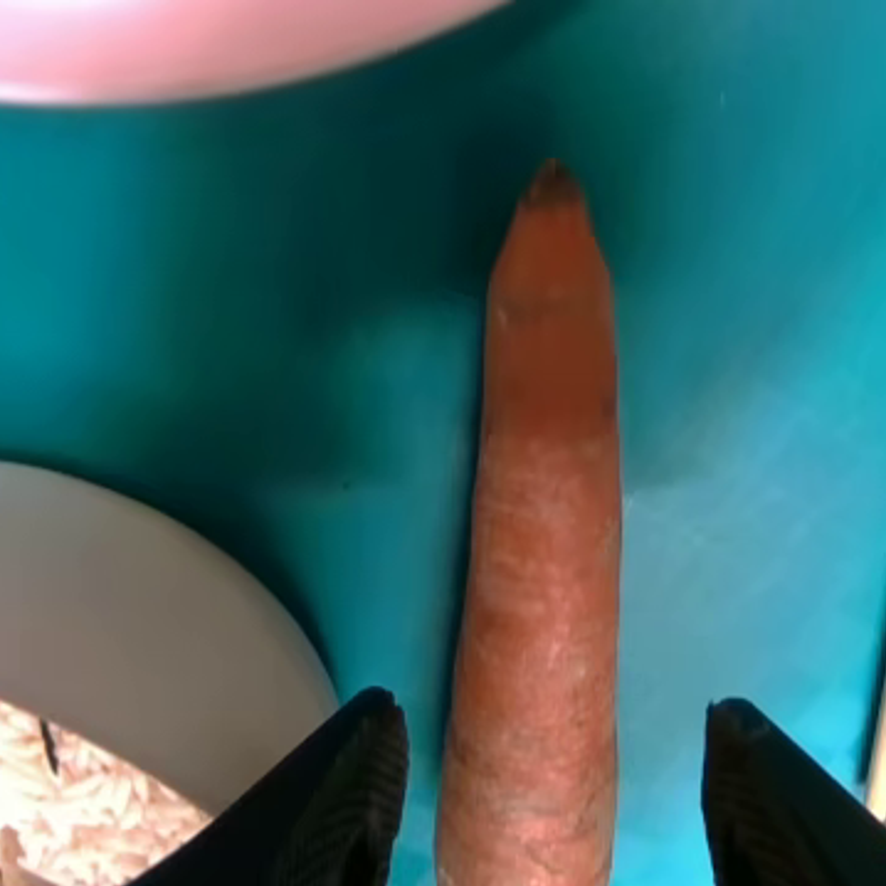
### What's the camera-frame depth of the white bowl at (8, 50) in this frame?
around 7.4 centimeters

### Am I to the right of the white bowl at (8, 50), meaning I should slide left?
yes

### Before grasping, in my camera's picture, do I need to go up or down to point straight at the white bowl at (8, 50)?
up

